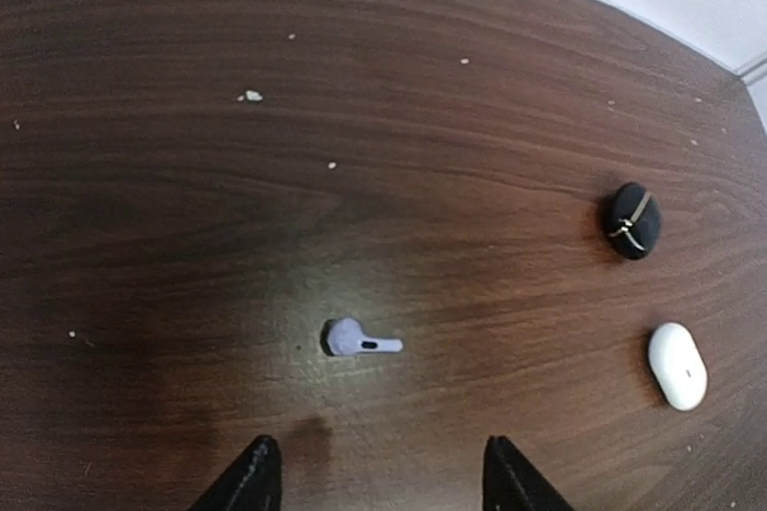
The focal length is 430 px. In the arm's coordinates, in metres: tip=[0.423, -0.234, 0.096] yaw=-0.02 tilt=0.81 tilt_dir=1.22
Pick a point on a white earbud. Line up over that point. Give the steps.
White earbud: pixel (346, 339)
Spot straight below the gripper: (316, 423)
Gap right in the picture: about 0.009 m
Gap up in the picture: about 0.036 m
Picture right, in the arm's axes = (cos(yaw), sin(yaw)) = (cos(-0.02), sin(-0.02)) = (1.000, -0.020)
Picture up, in the arm's axes = (-sin(yaw), cos(yaw)) = (0.020, 1.000)
Move = gap right * picture right + gap up * picture up = 0.009 * (1.000, -0.020) + 0.036 * (0.020, 1.000) = (0.010, 0.036) m
Goal = tip + move = (0.423, -0.234) + (0.010, 0.036) = (0.433, -0.198) m
Length of the move = sqrt(0.010^2 + 0.036^2) = 0.037 m
Lined up before moving (within 0.02 m)? 0.037 >= 0.02, so no
